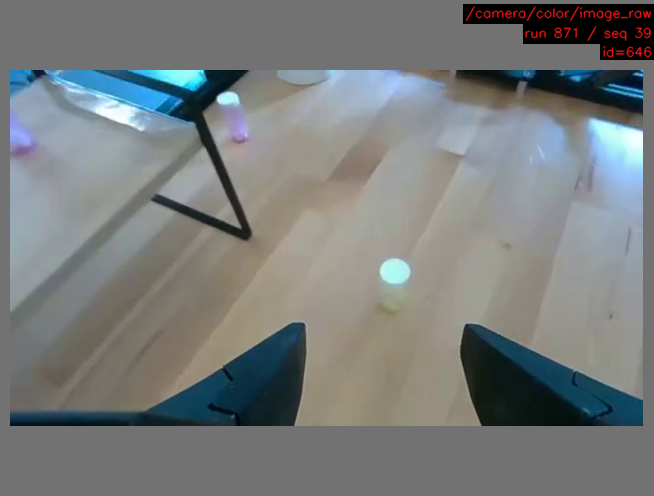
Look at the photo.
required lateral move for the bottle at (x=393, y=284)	right
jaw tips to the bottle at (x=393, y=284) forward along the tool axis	217 millimetres
